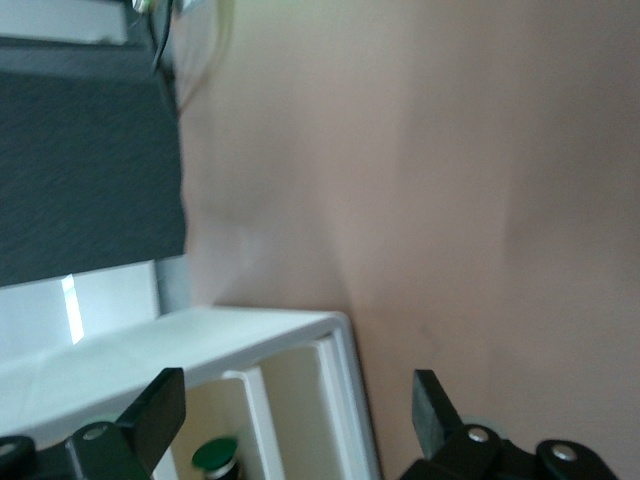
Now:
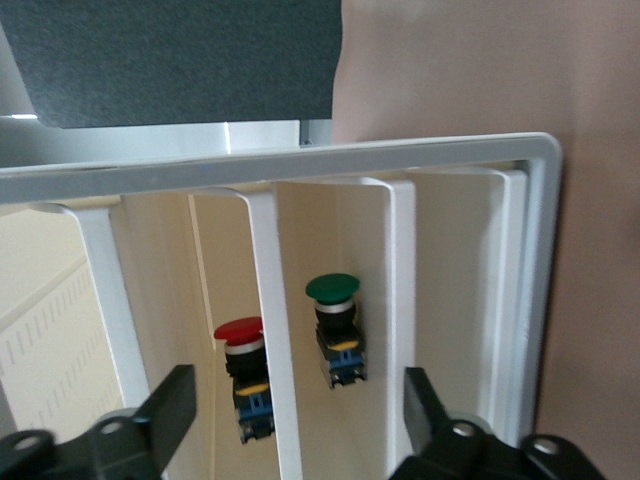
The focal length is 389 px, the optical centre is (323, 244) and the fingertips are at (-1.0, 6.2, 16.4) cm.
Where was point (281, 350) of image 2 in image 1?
out of view
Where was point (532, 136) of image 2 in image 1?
[328, 316]
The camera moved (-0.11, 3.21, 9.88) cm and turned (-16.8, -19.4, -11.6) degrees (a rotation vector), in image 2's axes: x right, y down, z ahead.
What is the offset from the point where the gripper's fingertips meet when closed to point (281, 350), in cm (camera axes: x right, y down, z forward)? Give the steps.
Match in image 1: out of view, so can't triangulate
Depth by eye: about 18.7 cm
Right of the camera = (x - centre x) * depth / focal length = (281 - 323) * 18.7 / 389 = -2.0 cm
Down from the camera = (y - centre y) * depth / focal length = (350 - 244) * 18.7 / 389 = 5.1 cm
Offset = (right, down, depth) - fingertips = (-2.0, 5.1, 18.7) - (-1.0, 6.2, 16.4) = (-1.0, -1.1, 2.3) cm
Would the fingertips close on that exact spot? no
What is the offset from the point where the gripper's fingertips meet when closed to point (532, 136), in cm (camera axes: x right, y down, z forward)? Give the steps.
Match in image 1: (328, 316)
Lens distortion: small
With the camera's turn undone = (328, 316) rotated by (16.8, 19.4, 11.6) degrees = (461, 215)
Shift in y = 215 - 136 = 79 px
Pixels from centre = 215 - 244 = -29 px
Depth = (focal length * move down - pixels from centre * move ahead) / shift = (389 * 3.21 - (-29) * 9.88) / 79 = (1248.69 - (-286.52)) / 79 = 1535.21 / 79 = 19.4 cm
Right of the camera = (x - centre x) * depth / focal length = (532 - 323) * 19.4 / 389 = 10.4 cm
Down from the camera = (y - centre y) * depth / focal length = (136 - 244) * 19.4 / 389 = -5.4 cm
Offset = (right, down, depth) - fingertips = (10.4, -5.4, 19.4) - (-1.0, 6.2, 16.4) = (11.4, -11.6, 3.0) cm
Would the fingertips close on that exact spot? no
